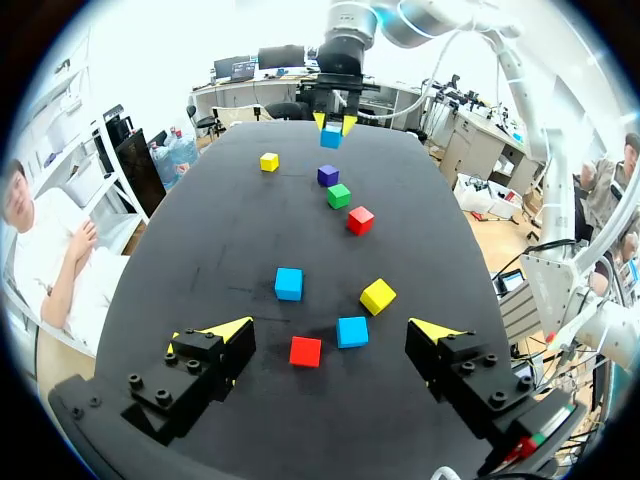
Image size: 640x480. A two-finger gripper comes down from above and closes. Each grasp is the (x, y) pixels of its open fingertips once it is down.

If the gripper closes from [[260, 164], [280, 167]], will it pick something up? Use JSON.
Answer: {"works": true}

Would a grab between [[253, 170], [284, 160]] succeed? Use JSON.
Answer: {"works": true}

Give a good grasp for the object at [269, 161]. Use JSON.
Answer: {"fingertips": [[256, 164], [284, 166]]}

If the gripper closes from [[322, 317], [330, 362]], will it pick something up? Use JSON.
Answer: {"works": false, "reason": "slips"}

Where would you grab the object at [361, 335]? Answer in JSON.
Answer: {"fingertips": [[327, 336], [371, 334]]}

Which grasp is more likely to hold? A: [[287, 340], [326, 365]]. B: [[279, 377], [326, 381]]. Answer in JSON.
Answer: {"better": "A", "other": "misses"}

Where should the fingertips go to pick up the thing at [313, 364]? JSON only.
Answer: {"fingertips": [[283, 351], [328, 356]]}

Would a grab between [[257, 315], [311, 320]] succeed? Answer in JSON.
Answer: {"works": false, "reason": "misses"}

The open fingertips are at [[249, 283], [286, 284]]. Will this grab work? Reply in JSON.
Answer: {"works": false, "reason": "finger_hits_object"}

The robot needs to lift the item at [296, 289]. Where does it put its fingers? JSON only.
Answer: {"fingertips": [[271, 286], [309, 289]]}

